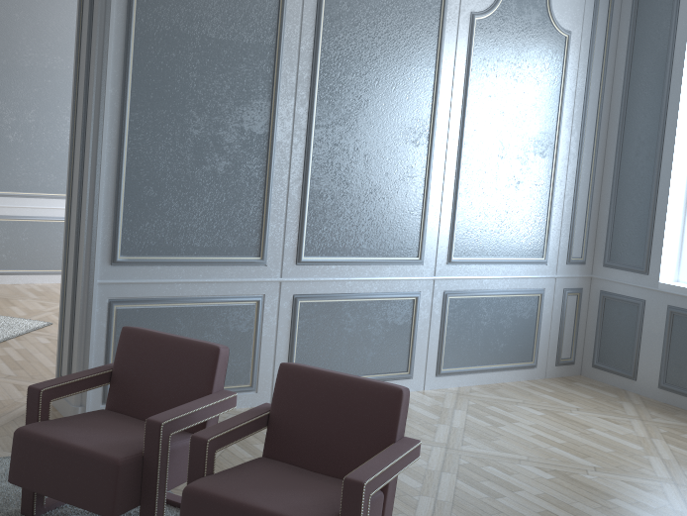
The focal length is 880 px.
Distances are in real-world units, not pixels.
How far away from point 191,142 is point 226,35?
541 millimetres

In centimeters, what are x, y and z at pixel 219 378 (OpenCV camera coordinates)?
(-44, 43, 310)

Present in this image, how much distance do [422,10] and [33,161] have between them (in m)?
3.95

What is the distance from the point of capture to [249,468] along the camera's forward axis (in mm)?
2729

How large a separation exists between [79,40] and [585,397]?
353cm

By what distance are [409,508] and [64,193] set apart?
5016 mm

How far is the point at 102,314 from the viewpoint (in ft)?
13.1

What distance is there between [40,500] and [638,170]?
409cm

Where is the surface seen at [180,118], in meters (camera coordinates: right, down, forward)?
(-0.76, -0.66, 4.06)

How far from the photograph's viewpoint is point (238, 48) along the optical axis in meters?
4.17

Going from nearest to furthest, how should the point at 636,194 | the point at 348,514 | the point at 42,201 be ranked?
the point at 348,514 < the point at 636,194 < the point at 42,201

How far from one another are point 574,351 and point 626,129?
146 centimetres

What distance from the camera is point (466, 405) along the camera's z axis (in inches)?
195

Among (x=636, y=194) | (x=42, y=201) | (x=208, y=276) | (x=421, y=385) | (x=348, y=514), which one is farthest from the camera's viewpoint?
(x=42, y=201)

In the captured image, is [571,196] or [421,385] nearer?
[421,385]

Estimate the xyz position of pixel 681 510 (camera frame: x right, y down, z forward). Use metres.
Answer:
(1.37, 1.02, 3.73)

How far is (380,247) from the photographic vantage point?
15.9 feet

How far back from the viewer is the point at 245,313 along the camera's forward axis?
14.5 ft

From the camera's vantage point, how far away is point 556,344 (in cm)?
577

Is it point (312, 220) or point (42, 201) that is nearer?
point (312, 220)

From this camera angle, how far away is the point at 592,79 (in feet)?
18.4

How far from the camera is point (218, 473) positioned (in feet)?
8.67

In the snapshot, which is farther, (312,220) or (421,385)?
(421,385)
